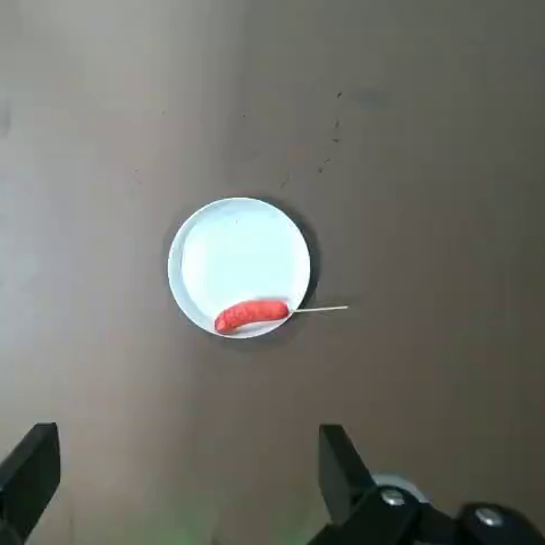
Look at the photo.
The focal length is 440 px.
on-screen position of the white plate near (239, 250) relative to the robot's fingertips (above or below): Above.
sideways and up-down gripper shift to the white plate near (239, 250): 1.5 inches right and 1.4 inches up.
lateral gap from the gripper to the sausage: 2.1 inches right.
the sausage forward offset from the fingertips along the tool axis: 16.1 inches.
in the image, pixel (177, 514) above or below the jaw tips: Below.
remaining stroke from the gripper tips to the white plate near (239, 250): 17.0 inches.
